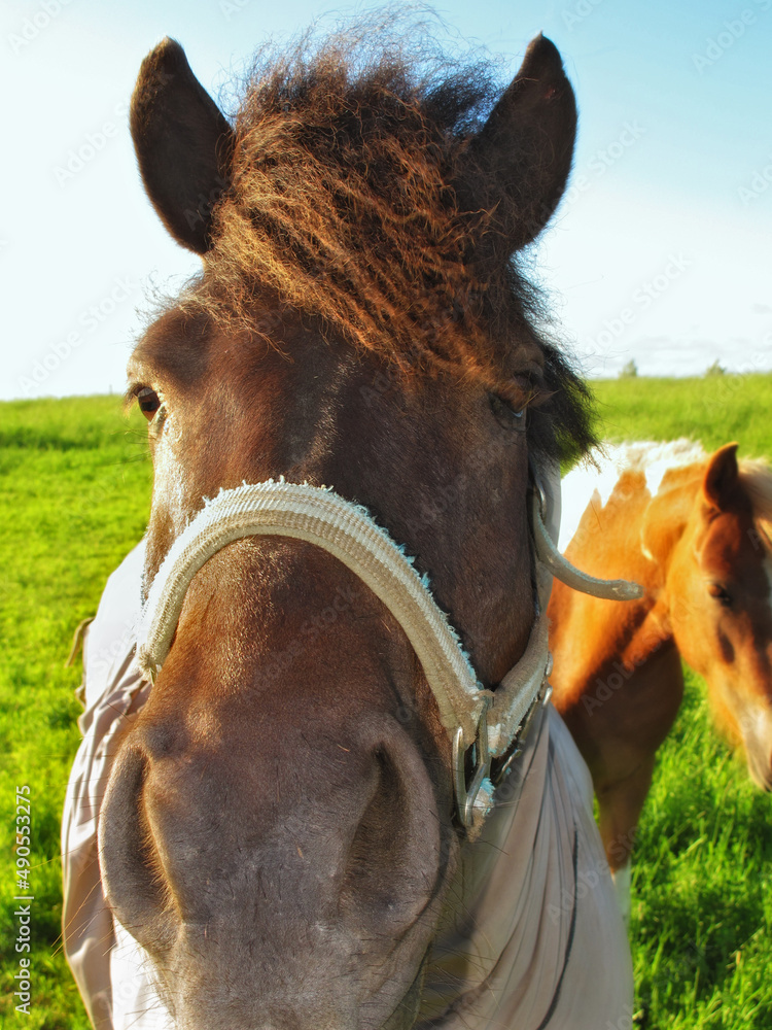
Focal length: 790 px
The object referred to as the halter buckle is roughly 2.6 inches long.
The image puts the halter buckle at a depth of 15.8 inches.
